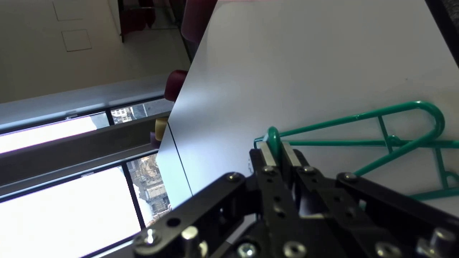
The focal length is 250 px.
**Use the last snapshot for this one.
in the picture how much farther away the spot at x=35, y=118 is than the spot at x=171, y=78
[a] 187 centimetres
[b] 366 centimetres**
a

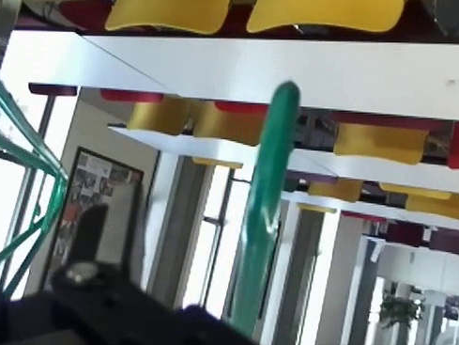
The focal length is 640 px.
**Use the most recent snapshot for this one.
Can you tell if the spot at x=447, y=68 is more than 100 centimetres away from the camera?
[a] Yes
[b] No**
a

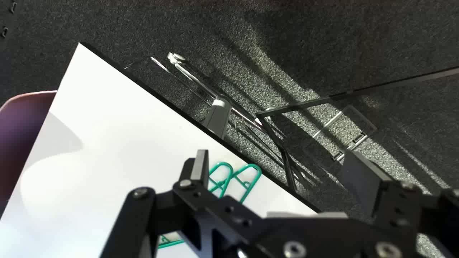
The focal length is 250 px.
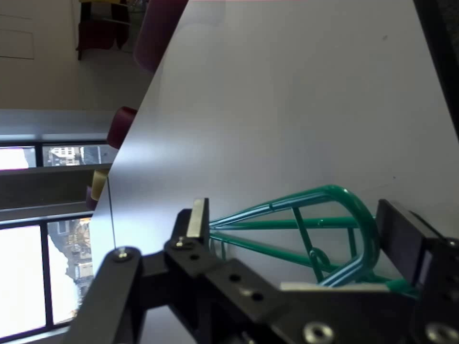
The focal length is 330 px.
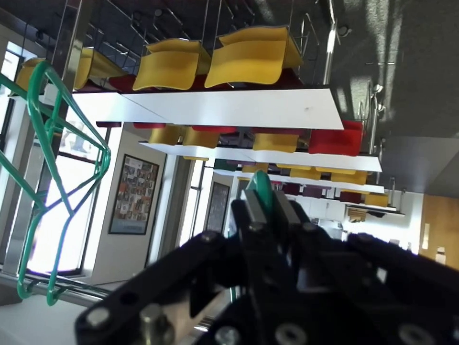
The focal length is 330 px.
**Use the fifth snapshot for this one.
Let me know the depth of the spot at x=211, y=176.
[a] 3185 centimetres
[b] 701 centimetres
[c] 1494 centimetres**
b

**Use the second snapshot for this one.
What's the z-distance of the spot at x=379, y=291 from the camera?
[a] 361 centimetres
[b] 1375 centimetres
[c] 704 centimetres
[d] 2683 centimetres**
c

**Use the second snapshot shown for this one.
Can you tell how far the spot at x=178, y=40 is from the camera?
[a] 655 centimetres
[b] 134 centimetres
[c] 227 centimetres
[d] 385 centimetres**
c

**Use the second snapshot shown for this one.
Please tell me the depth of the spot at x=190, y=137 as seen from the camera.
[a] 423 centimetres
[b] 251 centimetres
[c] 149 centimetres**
a

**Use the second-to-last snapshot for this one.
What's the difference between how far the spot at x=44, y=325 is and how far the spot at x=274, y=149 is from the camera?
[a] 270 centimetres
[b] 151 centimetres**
a

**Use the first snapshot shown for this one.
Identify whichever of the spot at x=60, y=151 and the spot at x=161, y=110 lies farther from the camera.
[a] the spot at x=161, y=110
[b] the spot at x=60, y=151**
a

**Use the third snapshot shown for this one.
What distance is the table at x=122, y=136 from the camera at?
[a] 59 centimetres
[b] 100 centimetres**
a

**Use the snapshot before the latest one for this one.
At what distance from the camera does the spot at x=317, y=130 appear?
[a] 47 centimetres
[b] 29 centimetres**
b

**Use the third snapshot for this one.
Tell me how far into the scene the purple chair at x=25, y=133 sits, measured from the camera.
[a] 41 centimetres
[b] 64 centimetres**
b

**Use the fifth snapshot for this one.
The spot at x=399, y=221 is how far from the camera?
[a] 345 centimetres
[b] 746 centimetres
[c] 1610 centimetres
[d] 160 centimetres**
b

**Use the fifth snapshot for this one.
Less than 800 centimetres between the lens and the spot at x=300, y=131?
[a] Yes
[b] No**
a

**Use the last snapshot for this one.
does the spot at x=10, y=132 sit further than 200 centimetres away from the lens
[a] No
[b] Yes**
b

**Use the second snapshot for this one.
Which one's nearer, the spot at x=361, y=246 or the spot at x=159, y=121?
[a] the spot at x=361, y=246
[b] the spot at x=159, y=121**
b

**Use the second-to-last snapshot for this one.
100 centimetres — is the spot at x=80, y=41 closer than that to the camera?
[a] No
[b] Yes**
a

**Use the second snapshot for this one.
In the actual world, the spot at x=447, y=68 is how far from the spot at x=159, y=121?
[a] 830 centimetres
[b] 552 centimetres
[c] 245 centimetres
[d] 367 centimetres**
c

